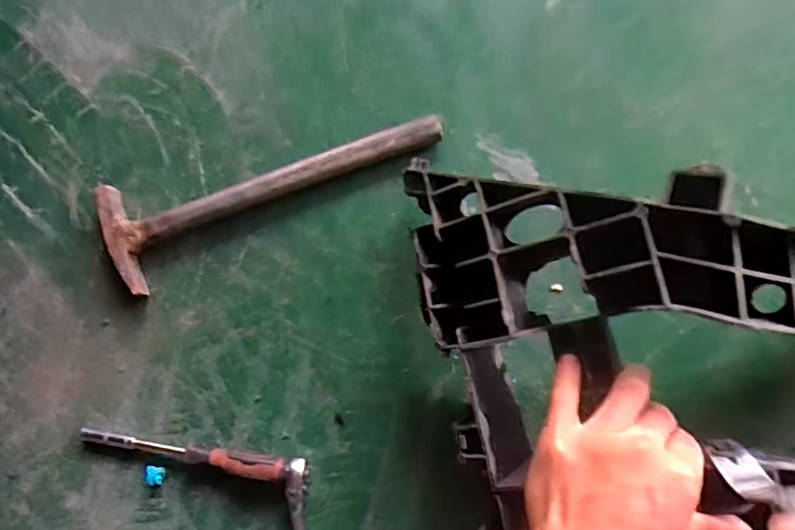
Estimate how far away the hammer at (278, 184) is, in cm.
47.1
